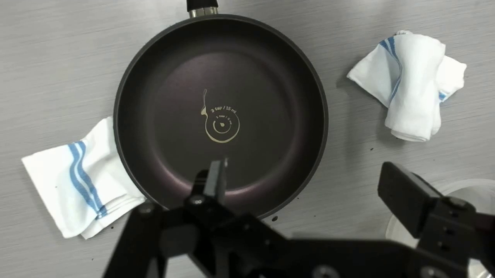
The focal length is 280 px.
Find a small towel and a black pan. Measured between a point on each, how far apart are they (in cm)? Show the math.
Small towel: at (88, 191), depth: about 46.5 cm
Black pan: at (221, 99), depth: about 46.4 cm
Gap in the image plane: about 26.5 cm
Depth gap = 46.5 - 46.4 = 0.1 cm
Distance = sqrt(gap in the image plane^2 + depth gap^2) = sqrt(26.5^2 + 0.1^2) = 26.5 cm
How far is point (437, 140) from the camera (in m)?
0.499
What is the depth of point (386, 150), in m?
0.497
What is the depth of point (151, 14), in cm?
44.2
